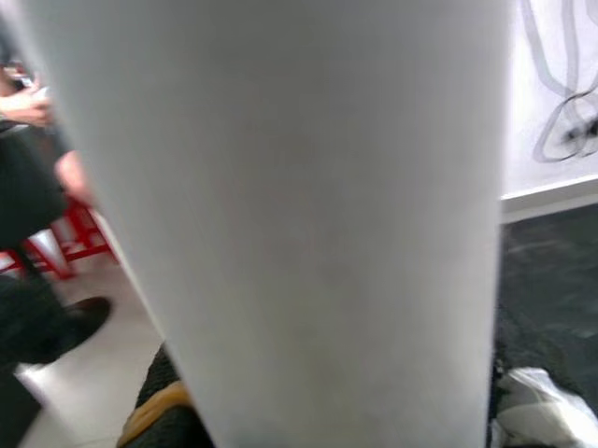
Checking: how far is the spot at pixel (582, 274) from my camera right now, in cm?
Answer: approx. 25 centimeters
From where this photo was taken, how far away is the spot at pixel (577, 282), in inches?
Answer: approx. 10 inches
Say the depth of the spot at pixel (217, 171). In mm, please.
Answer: approx. 48 millimeters
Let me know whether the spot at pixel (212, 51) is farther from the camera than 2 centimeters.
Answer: yes
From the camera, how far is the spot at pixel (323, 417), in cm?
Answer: approx. 7 centimeters
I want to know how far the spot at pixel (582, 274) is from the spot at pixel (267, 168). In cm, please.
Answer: approx. 28 centimeters
